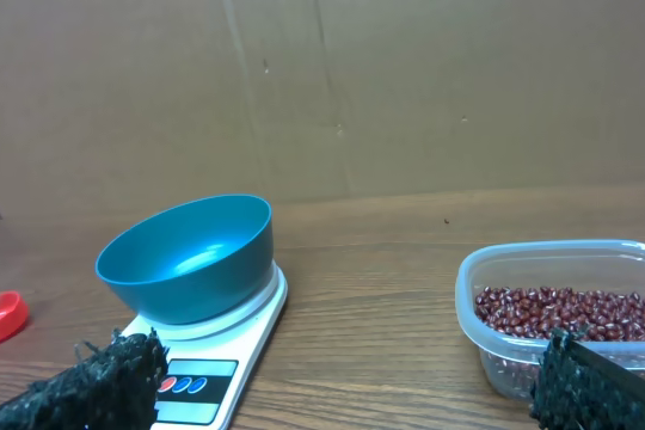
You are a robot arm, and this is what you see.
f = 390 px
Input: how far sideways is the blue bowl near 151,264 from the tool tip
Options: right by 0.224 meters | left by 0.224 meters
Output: left by 0.224 meters
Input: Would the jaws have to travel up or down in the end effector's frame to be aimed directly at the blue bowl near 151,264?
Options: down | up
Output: down
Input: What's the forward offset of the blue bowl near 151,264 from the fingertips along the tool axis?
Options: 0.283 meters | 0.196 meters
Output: 0.283 meters
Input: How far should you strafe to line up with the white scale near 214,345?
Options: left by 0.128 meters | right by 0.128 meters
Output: left by 0.128 meters
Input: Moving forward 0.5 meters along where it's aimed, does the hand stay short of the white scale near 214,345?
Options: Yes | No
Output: No
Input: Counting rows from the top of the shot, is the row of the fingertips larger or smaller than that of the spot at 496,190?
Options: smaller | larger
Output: larger
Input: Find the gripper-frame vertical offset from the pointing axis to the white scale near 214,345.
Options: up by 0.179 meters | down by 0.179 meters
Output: down by 0.179 meters
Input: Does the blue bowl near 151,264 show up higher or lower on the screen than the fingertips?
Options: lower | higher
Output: higher
